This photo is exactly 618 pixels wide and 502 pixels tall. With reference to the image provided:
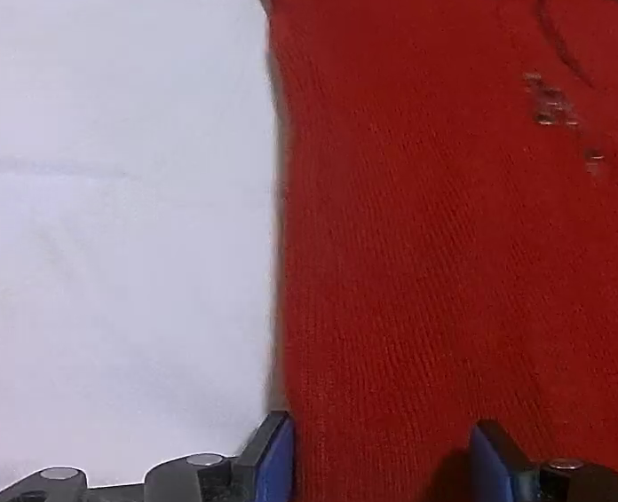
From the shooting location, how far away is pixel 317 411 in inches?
6.20

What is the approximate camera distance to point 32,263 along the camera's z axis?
0.16 m

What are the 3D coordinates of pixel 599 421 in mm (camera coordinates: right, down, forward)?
(81, 48, 171)

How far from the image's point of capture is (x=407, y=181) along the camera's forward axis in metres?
0.21

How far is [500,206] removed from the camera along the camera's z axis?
8.65 inches

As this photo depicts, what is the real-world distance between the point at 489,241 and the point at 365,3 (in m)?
0.13

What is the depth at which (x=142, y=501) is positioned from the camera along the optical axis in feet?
0.31

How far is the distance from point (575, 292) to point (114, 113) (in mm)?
158

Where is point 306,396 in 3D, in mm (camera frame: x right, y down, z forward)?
(-1, 35, 159)

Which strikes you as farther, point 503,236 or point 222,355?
point 503,236

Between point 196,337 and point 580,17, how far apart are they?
1.038 feet

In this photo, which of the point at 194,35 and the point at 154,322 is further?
the point at 194,35

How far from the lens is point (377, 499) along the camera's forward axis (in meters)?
0.15

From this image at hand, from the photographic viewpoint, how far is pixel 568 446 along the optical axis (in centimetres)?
16.3

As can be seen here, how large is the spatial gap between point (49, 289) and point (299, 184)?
81 mm

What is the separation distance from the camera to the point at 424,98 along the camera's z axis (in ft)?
0.80

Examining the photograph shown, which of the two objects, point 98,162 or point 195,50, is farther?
point 195,50

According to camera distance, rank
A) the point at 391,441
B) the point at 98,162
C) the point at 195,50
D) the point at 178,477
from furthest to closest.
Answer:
1. the point at 195,50
2. the point at 98,162
3. the point at 391,441
4. the point at 178,477

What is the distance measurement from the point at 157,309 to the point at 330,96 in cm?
10.5

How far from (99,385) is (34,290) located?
30 millimetres

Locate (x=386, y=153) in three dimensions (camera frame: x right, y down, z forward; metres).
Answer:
(0.025, -0.032, 0.217)

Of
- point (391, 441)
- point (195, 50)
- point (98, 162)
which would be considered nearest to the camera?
point (391, 441)

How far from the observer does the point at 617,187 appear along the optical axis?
253 millimetres
